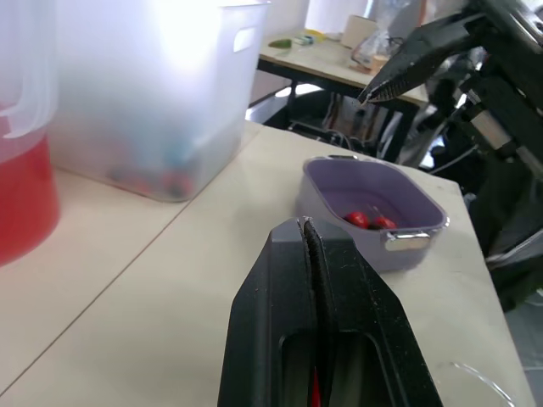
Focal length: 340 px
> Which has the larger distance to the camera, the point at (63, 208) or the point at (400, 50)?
point at (63, 208)
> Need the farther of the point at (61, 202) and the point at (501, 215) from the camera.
point at (501, 215)
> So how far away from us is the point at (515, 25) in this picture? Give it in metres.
0.140
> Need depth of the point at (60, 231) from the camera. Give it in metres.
0.349
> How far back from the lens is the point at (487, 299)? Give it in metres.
0.386
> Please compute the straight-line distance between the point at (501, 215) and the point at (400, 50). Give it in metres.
0.808
